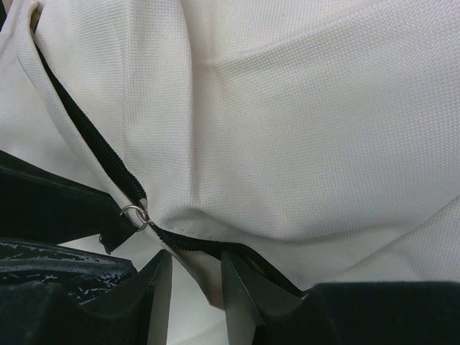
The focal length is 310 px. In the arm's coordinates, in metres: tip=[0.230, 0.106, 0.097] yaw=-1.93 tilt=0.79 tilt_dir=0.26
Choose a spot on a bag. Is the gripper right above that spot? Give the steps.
Bag: pixel (282, 122)
Where the gripper would land: (196, 253)
Gap right in the picture: about 0.042 m
Gap up in the picture: about 0.059 m
Picture right, in the arm's axes = (cos(yaw), sin(yaw)) = (cos(-1.93), sin(-1.93)) = (-0.352, -0.936)
Picture up, in the arm's axes = (-sin(yaw), cos(yaw)) = (0.936, -0.352)
Move = gap right * picture right + gap up * picture up = 0.042 * (-0.352, -0.936) + 0.059 * (0.936, -0.352) = (0.040, -0.060) m
Goal = tip + move = (0.230, 0.106) + (0.040, -0.060) = (0.270, 0.046) m
Length of the move = sqrt(0.040^2 + (-0.060)^2) = 0.072 m
Lined up (within 0.02 m)? 0.072 >= 0.02, so no
